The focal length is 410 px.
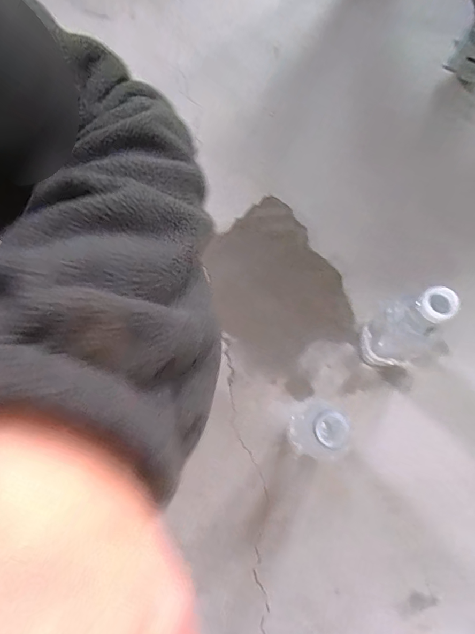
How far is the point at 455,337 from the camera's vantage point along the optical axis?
695 millimetres

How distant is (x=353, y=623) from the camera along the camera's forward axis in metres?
0.60

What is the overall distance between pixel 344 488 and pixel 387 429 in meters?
0.12

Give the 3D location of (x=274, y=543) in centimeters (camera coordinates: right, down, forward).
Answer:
(5.7, 34.5, 63.0)

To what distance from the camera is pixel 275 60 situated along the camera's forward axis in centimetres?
88.1

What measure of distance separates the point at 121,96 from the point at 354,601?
2.289 feet

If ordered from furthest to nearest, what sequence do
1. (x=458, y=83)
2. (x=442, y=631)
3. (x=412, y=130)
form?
(x=412, y=130), (x=458, y=83), (x=442, y=631)

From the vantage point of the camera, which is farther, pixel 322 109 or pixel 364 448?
pixel 322 109

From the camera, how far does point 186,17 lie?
87.8 centimetres

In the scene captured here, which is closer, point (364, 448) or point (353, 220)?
point (364, 448)

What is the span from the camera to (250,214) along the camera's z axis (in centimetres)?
76.8

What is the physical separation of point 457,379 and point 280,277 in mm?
343

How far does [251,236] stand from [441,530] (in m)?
0.56

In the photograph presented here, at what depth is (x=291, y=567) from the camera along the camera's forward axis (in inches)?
24.42

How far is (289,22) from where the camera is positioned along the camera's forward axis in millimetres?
877

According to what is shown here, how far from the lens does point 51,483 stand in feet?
0.34

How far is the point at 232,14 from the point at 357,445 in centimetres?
99.6

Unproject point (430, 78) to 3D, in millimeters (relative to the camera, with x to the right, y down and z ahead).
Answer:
(388, -479, 828)

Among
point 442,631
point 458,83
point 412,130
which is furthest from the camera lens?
point 412,130

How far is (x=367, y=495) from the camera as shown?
2.096 ft

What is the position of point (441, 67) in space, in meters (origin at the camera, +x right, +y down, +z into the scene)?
(0.396, -0.485, 0.800)

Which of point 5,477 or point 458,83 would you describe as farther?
point 458,83

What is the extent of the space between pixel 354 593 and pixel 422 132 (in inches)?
36.43
